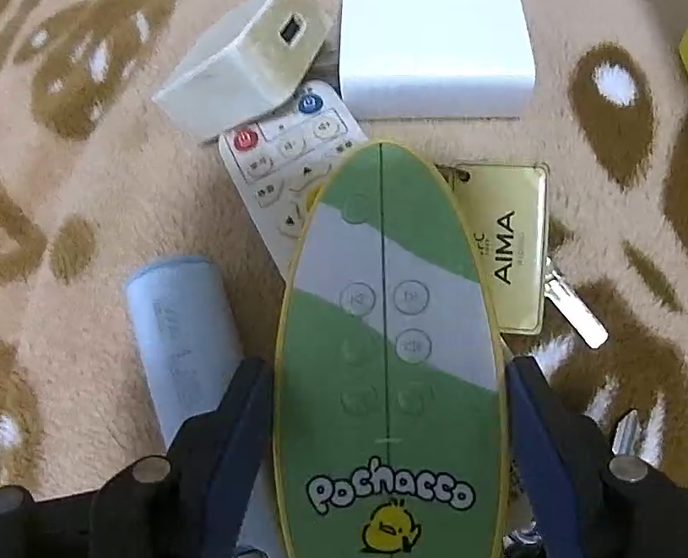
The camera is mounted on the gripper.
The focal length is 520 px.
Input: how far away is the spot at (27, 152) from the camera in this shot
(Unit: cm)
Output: approximately 20.0 centimetres
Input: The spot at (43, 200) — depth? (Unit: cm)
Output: approximately 18.9 centimetres
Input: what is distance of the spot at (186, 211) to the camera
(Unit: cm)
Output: approximately 16.9 centimetres
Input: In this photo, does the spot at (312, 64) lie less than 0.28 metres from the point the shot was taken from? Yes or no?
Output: yes
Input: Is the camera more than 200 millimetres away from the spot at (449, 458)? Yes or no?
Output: no
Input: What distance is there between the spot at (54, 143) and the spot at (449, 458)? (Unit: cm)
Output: approximately 20.1 centimetres
